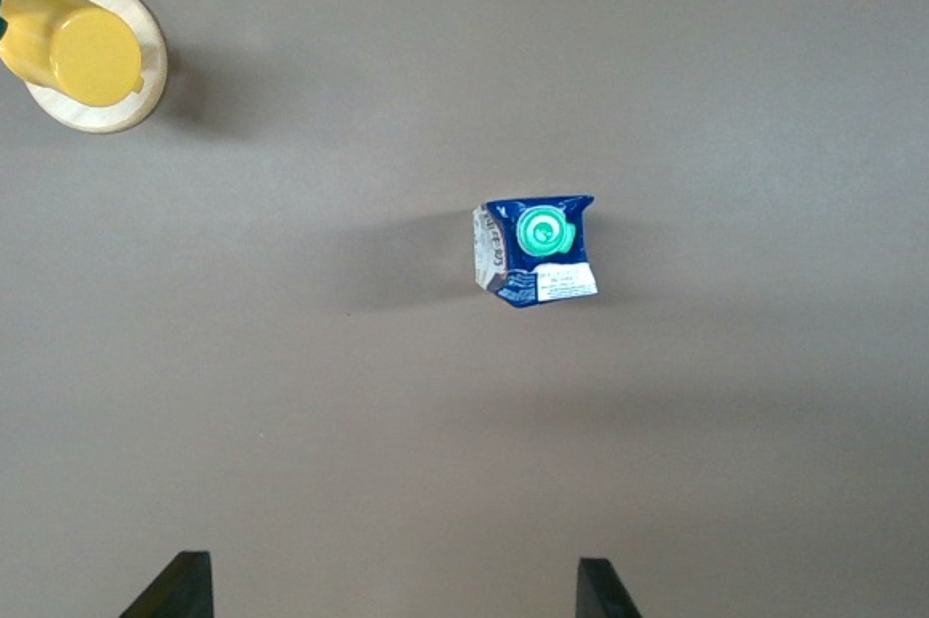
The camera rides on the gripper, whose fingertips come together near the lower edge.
| wrist cam up-down from the gripper axis to the green cap at (545, 229) (centimeters; positive means up) | +12.4 |
| the green cap at (545, 229) forward distance from tips along the tool axis (centimeters) | 24.9 |
| lateral gap from the gripper to the green cap at (545, 229) (centimeters; positive means right) | +8.2 |
